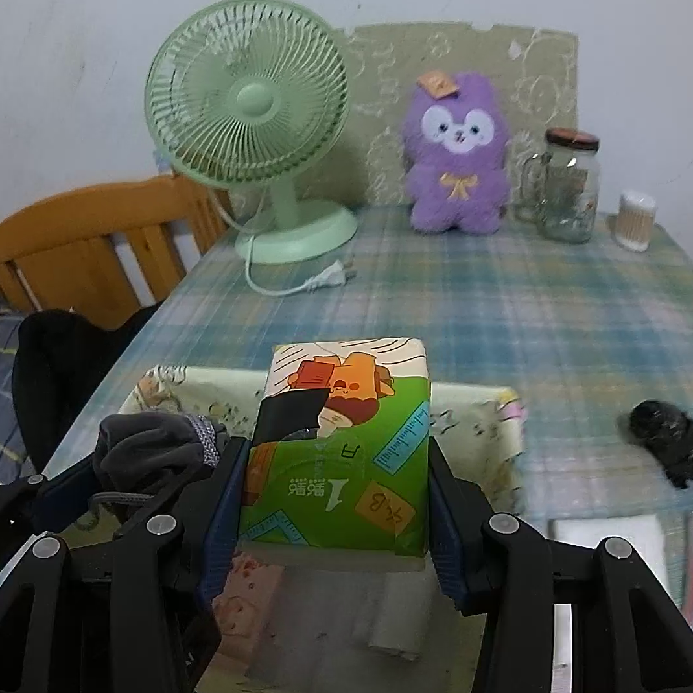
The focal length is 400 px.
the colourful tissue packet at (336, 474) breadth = 4.9 cm
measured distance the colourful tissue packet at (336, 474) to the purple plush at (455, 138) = 45.8 cm
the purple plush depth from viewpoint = 42.4 cm
